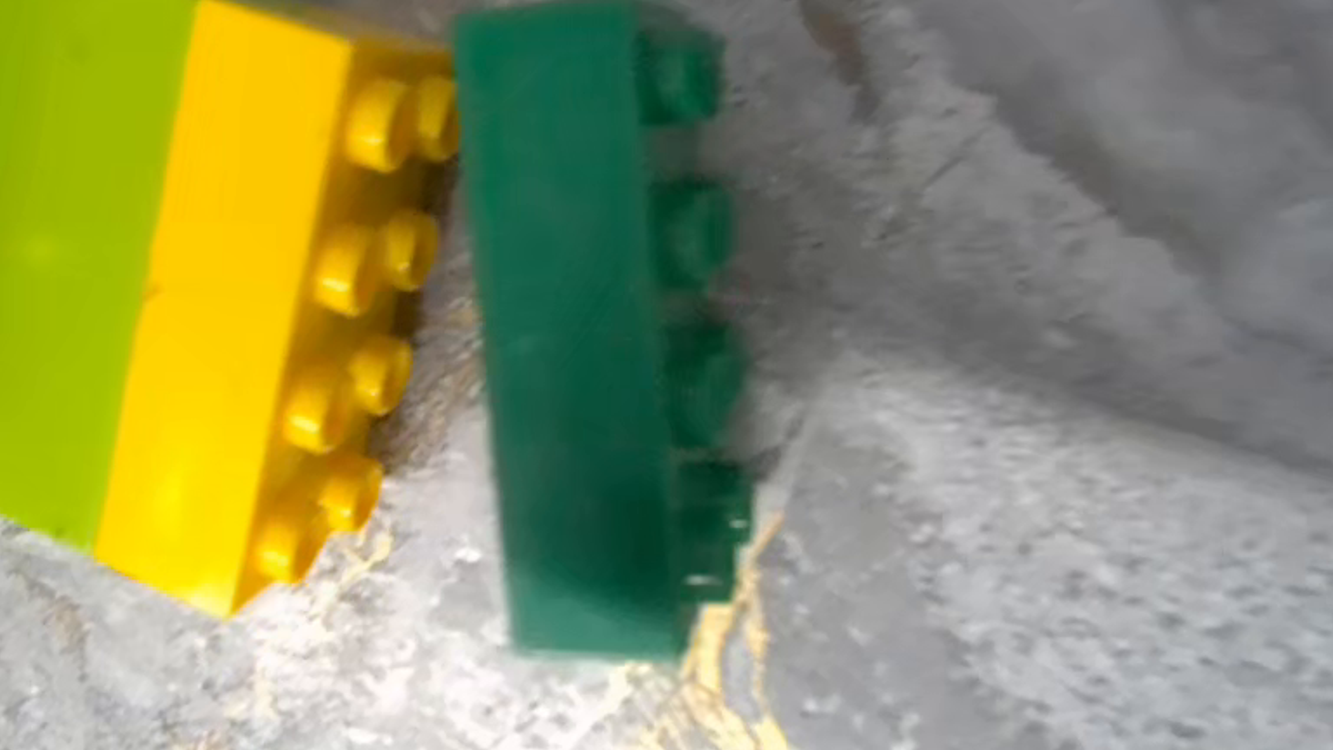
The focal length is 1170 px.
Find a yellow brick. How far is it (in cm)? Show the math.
Location: (292, 238)
Endpoints: (216, 612), (335, 32)
Size in pixels = √((335 − 216)² + (612 − 32)²) = 592 px
Actual size ≈ 6.2 cm
Depth = focal length × actual size ÷ size in pixels = 1170 × 6.2 ÷ 592 = 12.3 cm
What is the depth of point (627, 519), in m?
0.118
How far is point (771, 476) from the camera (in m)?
0.146
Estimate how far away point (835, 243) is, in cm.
14.1
